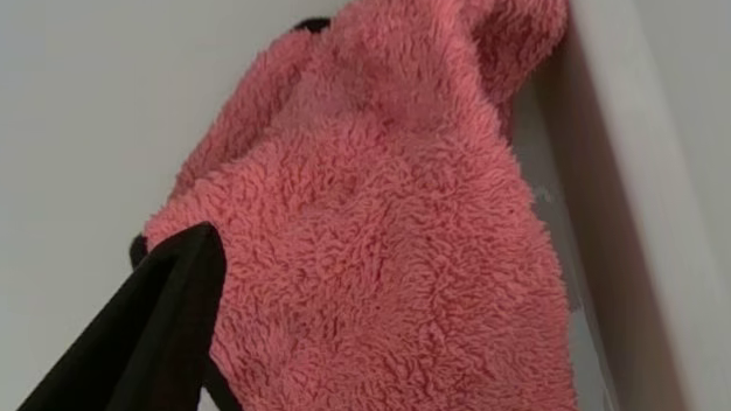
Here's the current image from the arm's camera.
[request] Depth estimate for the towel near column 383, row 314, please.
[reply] Approximately 166 millimetres
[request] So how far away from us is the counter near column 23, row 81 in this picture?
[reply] Approximately 290 millimetres
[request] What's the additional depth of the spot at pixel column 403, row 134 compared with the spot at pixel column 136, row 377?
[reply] Approximately 78 millimetres
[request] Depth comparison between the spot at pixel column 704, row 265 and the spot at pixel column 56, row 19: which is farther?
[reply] The spot at pixel column 56, row 19
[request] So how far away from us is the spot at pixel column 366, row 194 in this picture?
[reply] Approximately 171 millimetres
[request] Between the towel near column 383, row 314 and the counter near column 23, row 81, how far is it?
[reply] Approximately 191 millimetres
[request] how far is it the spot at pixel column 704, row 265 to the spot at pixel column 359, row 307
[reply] Approximately 81 millimetres
